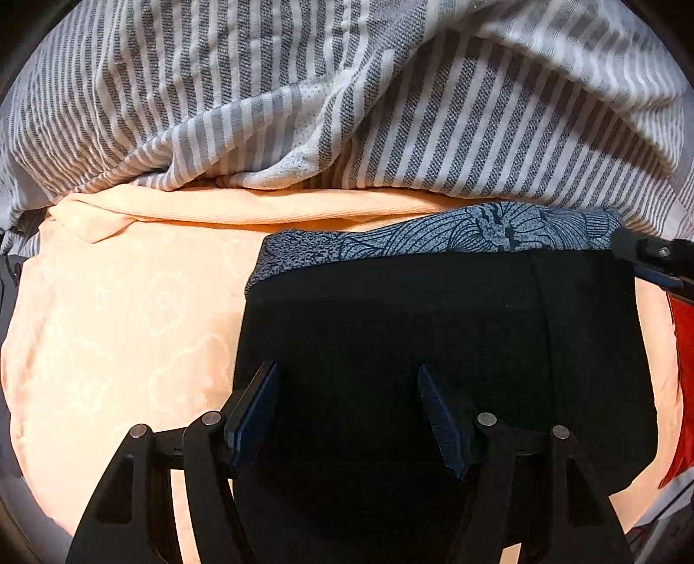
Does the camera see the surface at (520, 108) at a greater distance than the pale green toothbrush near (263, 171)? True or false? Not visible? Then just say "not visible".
not visible
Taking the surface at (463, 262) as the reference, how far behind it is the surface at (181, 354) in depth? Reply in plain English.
3.9 cm.
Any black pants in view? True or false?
True
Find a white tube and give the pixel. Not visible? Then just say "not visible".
not visible
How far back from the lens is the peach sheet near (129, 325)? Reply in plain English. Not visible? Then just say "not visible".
Close to 16.2 cm.
